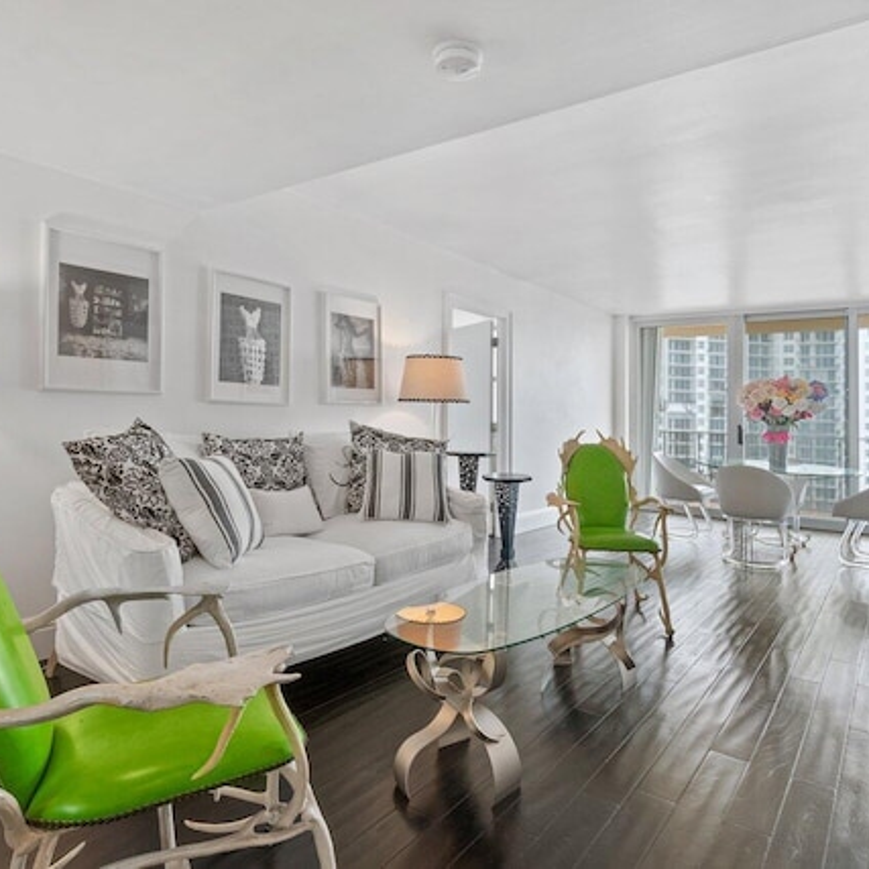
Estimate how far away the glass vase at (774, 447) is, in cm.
512.1
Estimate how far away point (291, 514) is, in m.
3.135
